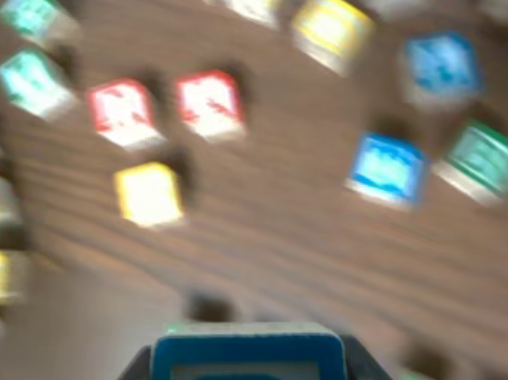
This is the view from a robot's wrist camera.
To touch the yellow cube @ (148, 197) and then the green-topped cube @ (31, 75), should the gripper travel to the left or right? Answer in JSON. Answer: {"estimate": "left"}
If the yellow cube @ (148, 197) and the green-topped cube @ (31, 75) were swept leftward together in the camera's view, which of the green-topped cube @ (31, 75) or the yellow cube @ (148, 197) would be at the back, liable to be bumped from behind? Answer in JSON. Answer: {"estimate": "the yellow cube"}
